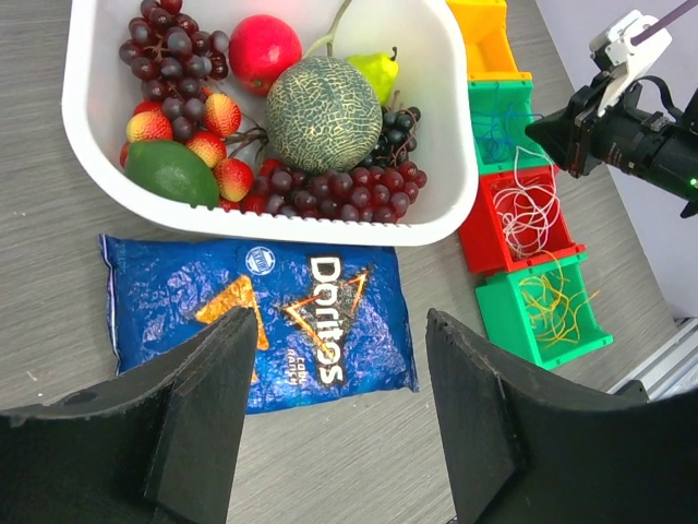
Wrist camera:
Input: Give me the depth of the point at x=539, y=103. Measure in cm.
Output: 69.5 cm
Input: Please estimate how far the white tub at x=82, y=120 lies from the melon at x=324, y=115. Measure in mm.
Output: 194 mm
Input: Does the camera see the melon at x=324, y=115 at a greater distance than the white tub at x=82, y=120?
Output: yes
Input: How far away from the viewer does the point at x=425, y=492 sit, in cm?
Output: 48.8 cm
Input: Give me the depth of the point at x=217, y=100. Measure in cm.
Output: 39.5 cm
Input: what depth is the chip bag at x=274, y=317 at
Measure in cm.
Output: 43.5 cm
